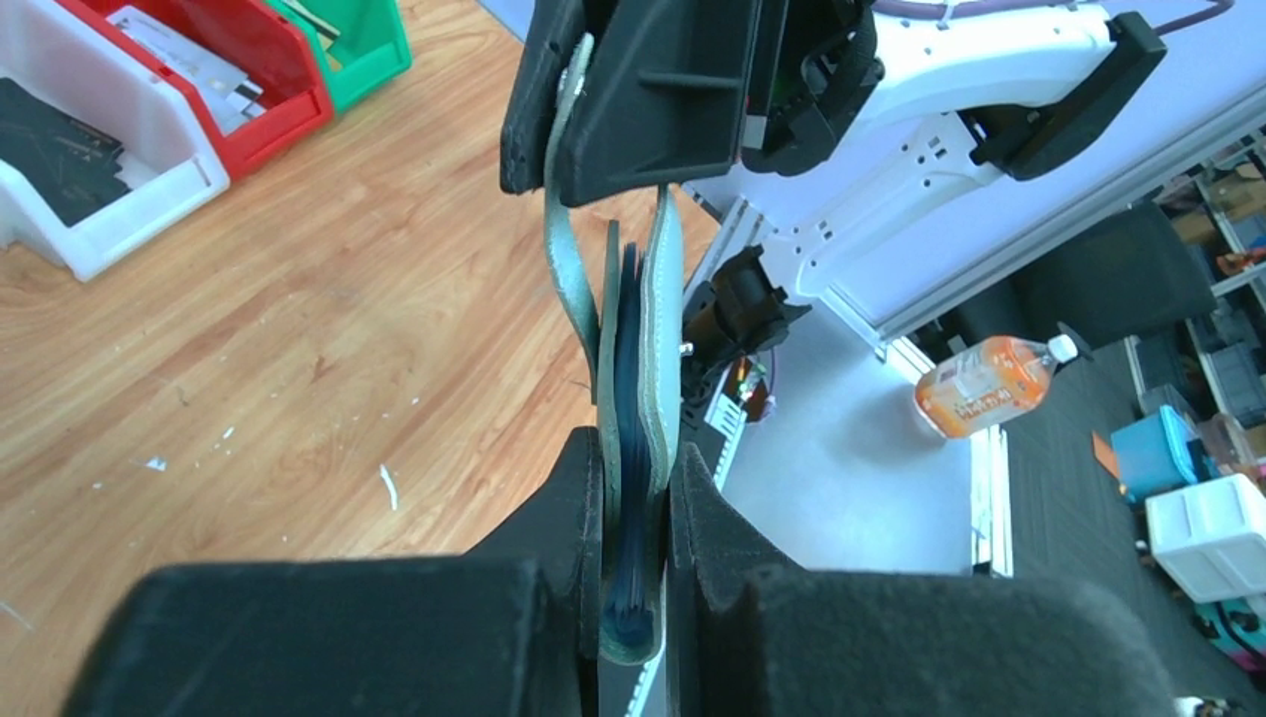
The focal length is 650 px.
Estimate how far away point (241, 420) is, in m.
0.42
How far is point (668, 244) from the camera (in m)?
0.14
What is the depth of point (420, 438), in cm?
48.5
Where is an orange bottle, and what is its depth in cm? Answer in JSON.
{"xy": [987, 387], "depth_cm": 84.0}
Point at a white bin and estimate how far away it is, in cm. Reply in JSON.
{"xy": [1207, 519], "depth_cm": 299.3}
